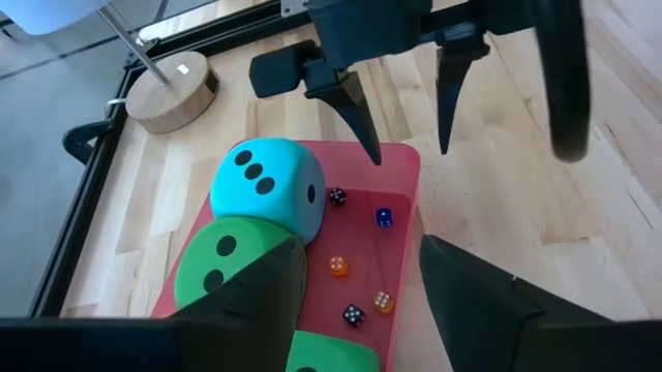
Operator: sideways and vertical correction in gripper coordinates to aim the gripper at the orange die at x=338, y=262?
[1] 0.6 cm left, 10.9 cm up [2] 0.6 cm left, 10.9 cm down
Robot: 2
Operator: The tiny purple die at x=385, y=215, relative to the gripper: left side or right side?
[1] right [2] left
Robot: 1
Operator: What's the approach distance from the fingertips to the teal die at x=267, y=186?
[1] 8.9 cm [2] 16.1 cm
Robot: 2
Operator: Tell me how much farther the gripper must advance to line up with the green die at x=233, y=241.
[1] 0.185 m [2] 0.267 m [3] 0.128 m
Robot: 3
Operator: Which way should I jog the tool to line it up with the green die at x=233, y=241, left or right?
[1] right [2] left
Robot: 2
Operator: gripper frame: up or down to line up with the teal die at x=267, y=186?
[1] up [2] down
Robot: 2
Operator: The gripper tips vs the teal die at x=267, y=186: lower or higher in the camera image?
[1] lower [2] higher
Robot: 1
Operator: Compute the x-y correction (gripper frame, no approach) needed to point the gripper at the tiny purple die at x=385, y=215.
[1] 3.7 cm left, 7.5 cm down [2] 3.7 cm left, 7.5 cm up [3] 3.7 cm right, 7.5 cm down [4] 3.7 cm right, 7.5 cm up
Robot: 3
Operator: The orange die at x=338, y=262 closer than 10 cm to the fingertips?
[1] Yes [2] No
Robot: 2
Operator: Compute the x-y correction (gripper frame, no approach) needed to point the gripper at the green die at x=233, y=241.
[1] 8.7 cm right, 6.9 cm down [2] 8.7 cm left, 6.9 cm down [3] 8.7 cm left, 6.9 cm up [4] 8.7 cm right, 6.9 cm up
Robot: 2
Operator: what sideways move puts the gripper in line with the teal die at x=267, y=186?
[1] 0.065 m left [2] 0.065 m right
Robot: 1
